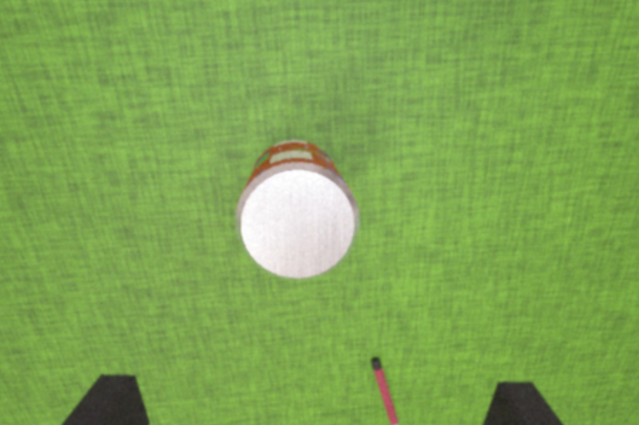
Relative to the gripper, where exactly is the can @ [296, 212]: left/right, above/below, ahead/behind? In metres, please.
left by 0.013, up by 0.001, forward by 0.134
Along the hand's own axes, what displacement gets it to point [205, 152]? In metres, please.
left by 0.093, up by 0.010, forward by 0.239
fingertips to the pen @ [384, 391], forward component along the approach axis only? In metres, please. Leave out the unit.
0.222
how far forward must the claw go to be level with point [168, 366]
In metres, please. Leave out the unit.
0.216
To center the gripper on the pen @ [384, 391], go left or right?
right
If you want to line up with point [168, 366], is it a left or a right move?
left
